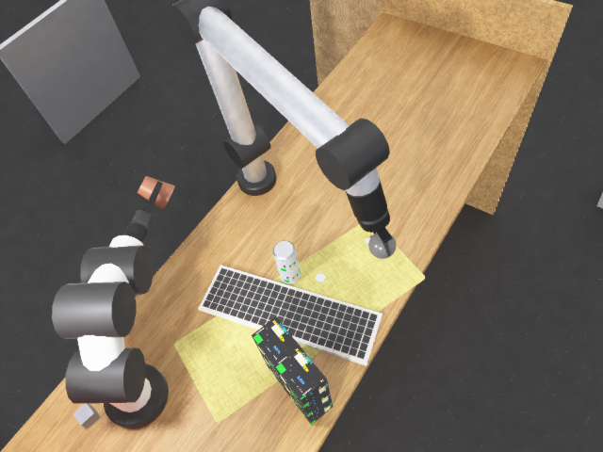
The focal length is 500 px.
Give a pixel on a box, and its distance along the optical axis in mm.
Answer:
(294, 370), 937 mm

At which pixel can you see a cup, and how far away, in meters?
(162,193), 1.291 meters

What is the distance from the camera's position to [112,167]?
9.074 feet

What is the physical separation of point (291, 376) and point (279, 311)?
301 mm

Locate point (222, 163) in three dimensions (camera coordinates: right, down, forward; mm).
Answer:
(-421, -336, 2695)

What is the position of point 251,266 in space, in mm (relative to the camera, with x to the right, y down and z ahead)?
(-132, 107, 1313)

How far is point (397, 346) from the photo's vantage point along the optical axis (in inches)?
80.87

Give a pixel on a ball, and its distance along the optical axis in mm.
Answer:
[380,247], 1013 mm

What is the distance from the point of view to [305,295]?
4.048 feet

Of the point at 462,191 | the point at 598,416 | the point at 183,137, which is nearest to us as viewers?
the point at 462,191

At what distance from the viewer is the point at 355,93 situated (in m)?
1.621

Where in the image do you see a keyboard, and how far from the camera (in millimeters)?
(295, 311), 1217 millimeters

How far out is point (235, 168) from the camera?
266.8cm

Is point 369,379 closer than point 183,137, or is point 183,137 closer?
point 369,379

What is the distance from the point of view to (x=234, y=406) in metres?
1.123

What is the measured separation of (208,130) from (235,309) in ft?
5.923

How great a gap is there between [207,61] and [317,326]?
65.0cm

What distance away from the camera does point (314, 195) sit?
4.651 feet

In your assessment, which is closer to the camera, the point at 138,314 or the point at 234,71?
the point at 234,71

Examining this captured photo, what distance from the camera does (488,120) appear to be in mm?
1501

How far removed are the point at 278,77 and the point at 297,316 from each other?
1.873 feet
